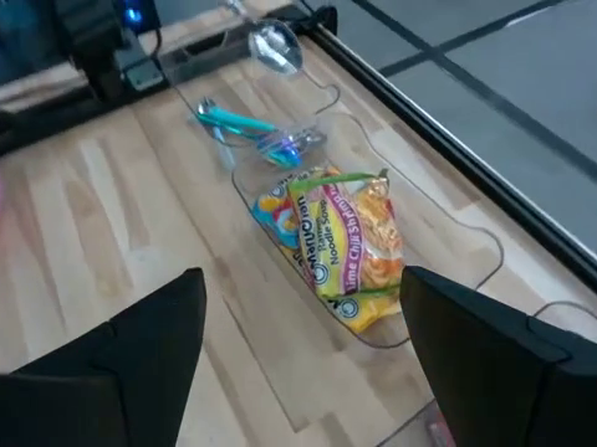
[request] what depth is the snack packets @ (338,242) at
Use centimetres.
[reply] 41
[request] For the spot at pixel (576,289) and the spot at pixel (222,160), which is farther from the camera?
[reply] spot at pixel (222,160)
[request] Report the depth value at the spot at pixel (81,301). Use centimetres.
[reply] 47
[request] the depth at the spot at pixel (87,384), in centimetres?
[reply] 5
